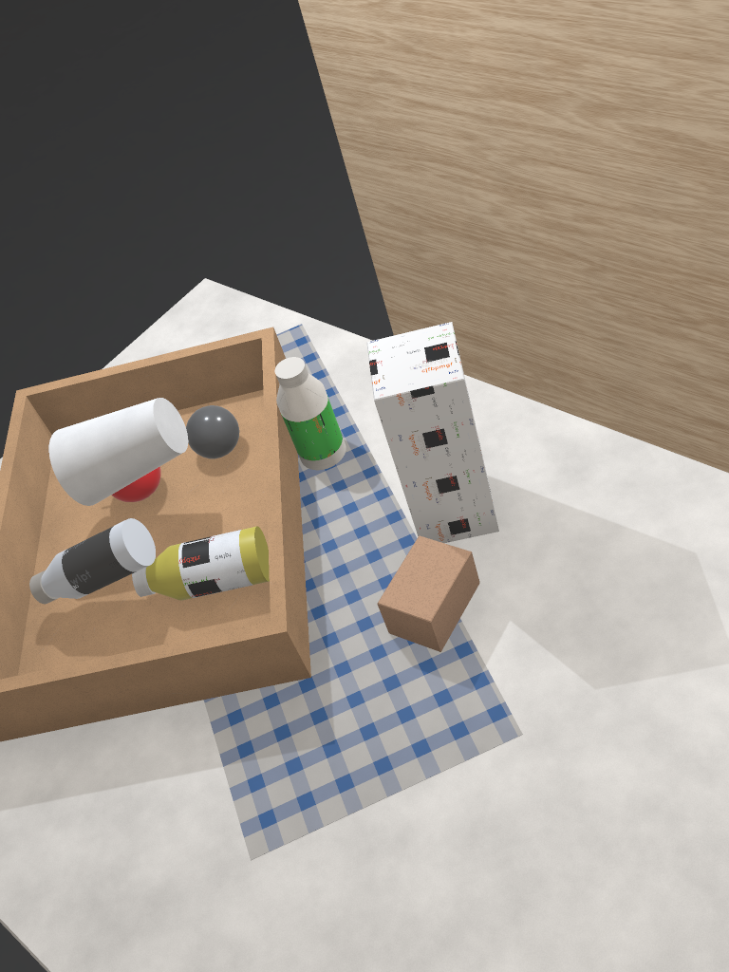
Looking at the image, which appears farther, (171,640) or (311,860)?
(171,640)

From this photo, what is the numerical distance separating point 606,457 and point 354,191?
70.7 cm

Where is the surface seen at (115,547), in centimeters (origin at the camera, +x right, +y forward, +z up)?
(-22.8, 96.3, -5.6)

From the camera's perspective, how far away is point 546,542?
0.965 meters

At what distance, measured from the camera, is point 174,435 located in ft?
3.311

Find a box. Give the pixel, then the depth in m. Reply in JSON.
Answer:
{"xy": [429, 593], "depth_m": 0.898}

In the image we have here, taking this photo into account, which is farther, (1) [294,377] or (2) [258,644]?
(1) [294,377]

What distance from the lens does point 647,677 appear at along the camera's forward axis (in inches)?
33.61

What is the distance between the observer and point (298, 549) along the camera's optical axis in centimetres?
100.3

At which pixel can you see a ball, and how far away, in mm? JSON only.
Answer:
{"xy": [213, 432], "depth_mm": 1095}

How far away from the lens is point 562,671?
0.875 m

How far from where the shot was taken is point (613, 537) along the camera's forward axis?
951 millimetres

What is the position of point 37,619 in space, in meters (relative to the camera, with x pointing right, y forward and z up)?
(-0.325, 1.046, -0.132)

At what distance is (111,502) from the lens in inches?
44.50

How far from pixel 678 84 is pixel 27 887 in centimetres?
96.6

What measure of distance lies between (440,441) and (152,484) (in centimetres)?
35.1

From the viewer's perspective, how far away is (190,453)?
3.778 ft

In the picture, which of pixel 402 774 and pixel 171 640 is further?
pixel 171 640

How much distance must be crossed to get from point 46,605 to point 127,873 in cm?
31.0
